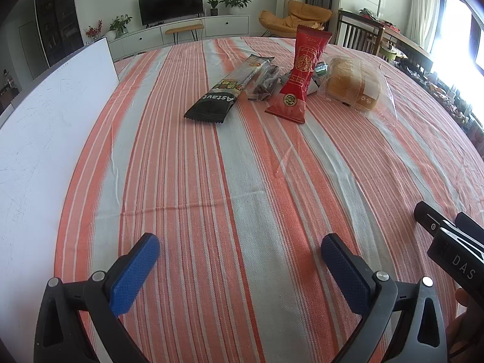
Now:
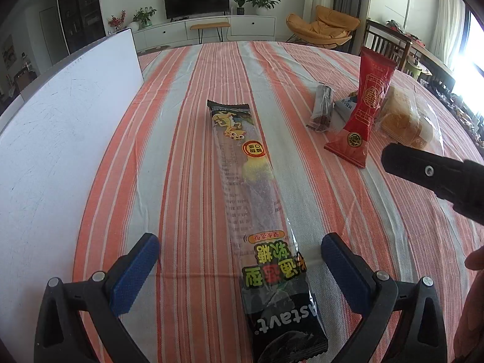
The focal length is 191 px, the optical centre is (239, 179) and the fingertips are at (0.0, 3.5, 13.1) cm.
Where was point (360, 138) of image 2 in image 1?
[294, 98]
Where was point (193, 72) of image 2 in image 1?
[161, 70]
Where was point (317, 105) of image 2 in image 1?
[258, 79]
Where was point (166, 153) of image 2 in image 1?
[134, 131]
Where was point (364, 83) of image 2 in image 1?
[297, 53]
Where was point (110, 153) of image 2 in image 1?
[91, 139]
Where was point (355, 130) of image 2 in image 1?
[290, 92]
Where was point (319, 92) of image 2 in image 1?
[263, 69]
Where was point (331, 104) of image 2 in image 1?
[275, 78]
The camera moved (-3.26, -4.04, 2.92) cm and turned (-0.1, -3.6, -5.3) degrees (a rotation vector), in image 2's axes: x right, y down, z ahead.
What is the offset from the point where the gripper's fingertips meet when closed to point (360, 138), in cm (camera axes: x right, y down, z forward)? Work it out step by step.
In image 1: (294, 98)
Lens distortion: too large to triangulate
Depth by eye ≈ 14.3 cm
Right of the camera ≈ 10.8 cm
Down from the camera ≈ -3.7 cm
Offset = (right, down, depth) - fingertips = (10.8, -3.7, 14.3) - (0.0, 3.5, 13.1) = (10.8, -7.2, 1.2) cm
Between the fingers? no
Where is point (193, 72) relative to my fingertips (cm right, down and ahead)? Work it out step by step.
In image 1: (161, 70)
Lens distortion: too large to triangulate
Depth by eye ≈ 26.4 cm
Right of the camera ≈ -7.3 cm
Down from the camera ≈ -17.1 cm
Offset = (right, down, depth) - fingertips = (-7.3, -17.1, 26.4) - (0.0, 3.5, 13.1) = (-7.3, -20.6, 13.3) cm
Between the fingers? no
